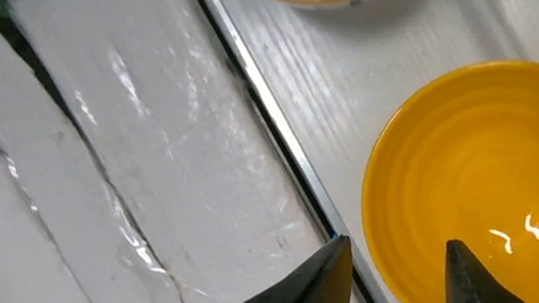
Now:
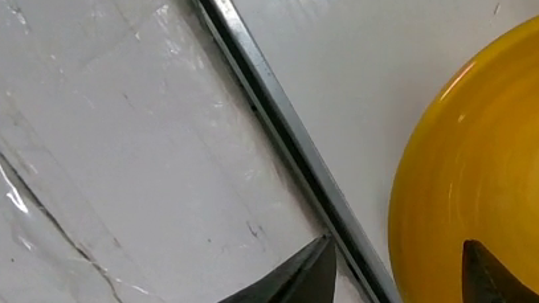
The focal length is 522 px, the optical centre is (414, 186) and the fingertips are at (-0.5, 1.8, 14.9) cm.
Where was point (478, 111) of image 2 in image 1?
[413, 148]
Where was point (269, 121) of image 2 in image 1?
[291, 167]
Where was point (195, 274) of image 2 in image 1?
[239, 278]
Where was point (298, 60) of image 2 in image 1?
[311, 128]
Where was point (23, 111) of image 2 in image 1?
[140, 167]
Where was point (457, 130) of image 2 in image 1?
[402, 160]
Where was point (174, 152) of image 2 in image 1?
[231, 189]
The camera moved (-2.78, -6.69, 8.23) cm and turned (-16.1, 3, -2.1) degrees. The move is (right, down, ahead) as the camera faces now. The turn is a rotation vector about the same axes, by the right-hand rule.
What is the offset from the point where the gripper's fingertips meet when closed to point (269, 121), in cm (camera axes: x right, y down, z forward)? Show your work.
Match in image 1: (291, 167)
Lens distortion: small
Corrected for the turn = (291, 167) rotated by (16.1, -3, 2.1) degrees = (258, 8)
Disparity in y = 8 - 121 = -113 px
Pixels from centre = 8 - 186 = -178 px
Depth = (focal length · move down - pixels from centre · move ahead) / disparity = (522 · (-6.69) - (-178) · 8.23) / (-113) = (-3492.18 - (-1464.94)) / (-113) = -2027.24 / (-113) = 17.9 cm
Right of the camera = (x - centre x) · depth / focal length = (269 - 414) · 17.9 / 522 = -5.0 cm
Down from the camera = (y - centre y) · depth / focal length = (121 - 186) · 17.9 / 522 = -2.2 cm
From the fingertips = (right, down, depth) - fingertips = (-5.0, -2.2, 17.9) - (-0.5, 1.8, 14.9) = (-4.5, -4.0, 3.0) cm
If I closed now, would that point be between the fingertips? no
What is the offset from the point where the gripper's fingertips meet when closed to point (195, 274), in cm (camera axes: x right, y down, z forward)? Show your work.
Match in image 1: (239, 278)
Lens distortion: small
Corrected for the turn = (239, 278) rotated by (16.1, -3, 2.1) degrees = (209, 123)
Disparity in y = 123 - 274 = -151 px
Pixels from centre = 123 - 186 = -63 px
Depth = (focal length · move down - pixels from centre · move ahead) / disparity = (522 · (-6.69) - (-63) · 8.23) / (-151) = (-3492.18 - (-518.49)) / (-151) = -2973.69 / (-151) = 19.7 cm
Right of the camera = (x - centre x) · depth / focal length = (195 - 414) · 19.7 / 522 = -8.3 cm
Down from the camera = (y - centre y) · depth / focal length = (274 - 186) · 19.7 / 522 = 3.3 cm
From the fingertips = (right, down, depth) - fingertips = (-8.3, 3.3, 19.7) - (-0.5, 1.8, 14.9) = (-7.8, 1.5, 4.8) cm
If I closed now, would that point be between the fingertips? no
